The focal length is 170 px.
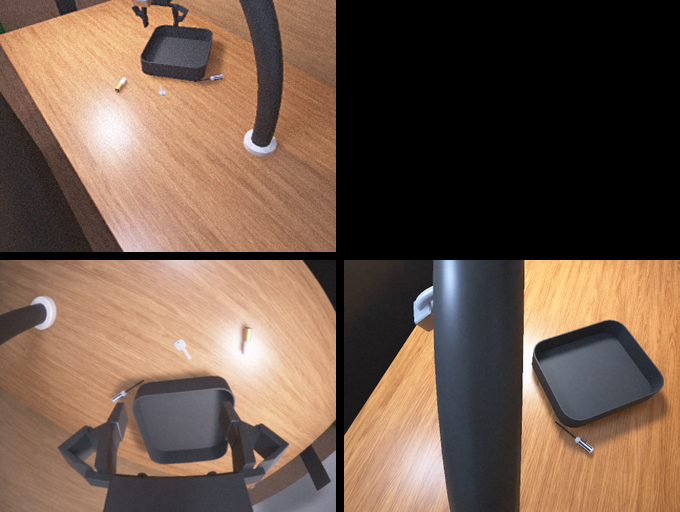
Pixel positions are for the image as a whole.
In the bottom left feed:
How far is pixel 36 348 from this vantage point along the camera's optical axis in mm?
374

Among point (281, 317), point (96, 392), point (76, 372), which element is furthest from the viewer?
point (96, 392)

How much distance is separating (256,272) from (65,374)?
0.563 m

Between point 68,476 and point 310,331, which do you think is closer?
point 310,331

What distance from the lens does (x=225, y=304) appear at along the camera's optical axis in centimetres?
31.5

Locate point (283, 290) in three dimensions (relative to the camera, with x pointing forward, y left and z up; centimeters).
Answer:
(27.8, -27.6, 22.9)

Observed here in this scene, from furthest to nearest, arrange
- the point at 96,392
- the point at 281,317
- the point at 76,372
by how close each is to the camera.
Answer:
the point at 96,392 > the point at 76,372 > the point at 281,317

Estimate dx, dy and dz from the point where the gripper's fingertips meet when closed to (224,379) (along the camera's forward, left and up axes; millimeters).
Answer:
(275, -143, 40)

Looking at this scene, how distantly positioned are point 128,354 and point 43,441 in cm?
47.0

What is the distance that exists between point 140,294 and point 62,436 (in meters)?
0.575

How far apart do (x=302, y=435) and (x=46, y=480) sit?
1.013 meters

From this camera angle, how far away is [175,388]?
382 mm

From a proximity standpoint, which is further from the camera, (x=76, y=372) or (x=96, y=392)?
(x=96, y=392)

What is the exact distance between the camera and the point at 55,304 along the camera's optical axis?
31.3cm

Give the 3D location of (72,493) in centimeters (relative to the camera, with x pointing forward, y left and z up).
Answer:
(40.1, 31.5, -35.4)

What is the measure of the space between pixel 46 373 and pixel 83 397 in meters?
0.147

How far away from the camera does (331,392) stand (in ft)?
1.378

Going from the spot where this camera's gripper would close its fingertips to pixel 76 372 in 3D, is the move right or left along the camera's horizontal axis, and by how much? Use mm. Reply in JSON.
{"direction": "left", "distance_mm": 262}

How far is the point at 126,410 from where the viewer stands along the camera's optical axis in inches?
18.74

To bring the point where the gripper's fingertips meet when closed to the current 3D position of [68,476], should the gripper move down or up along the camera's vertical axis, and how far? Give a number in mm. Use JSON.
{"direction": "down", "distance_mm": 289}

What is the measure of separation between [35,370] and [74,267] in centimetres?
34.1

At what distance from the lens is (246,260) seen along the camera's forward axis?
0.257 metres

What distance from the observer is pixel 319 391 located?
419 millimetres

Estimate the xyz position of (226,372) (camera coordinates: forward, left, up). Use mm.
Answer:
(402, -150, 34)

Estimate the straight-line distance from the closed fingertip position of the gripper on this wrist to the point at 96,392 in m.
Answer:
0.375

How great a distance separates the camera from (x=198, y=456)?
52.8cm

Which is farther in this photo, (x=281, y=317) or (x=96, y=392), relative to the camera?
(x=96, y=392)
